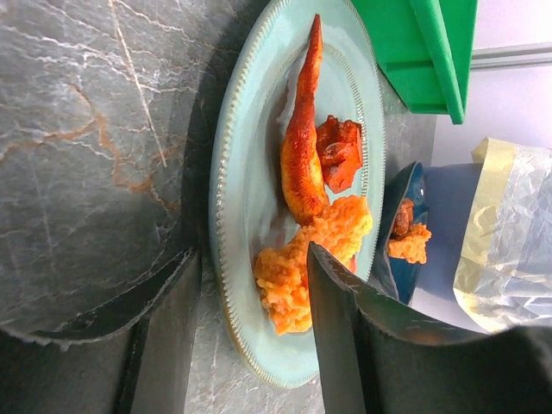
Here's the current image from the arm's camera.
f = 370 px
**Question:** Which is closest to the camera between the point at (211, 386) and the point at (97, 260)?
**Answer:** the point at (97, 260)

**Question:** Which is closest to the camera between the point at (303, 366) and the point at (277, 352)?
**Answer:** the point at (277, 352)

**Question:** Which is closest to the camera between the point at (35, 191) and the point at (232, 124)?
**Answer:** the point at (35, 191)

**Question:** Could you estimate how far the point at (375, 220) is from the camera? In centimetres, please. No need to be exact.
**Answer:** 31 cm

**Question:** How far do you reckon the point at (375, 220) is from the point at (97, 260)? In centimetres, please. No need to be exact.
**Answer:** 24 cm

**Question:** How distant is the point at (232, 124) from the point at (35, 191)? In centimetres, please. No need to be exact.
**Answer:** 6 cm

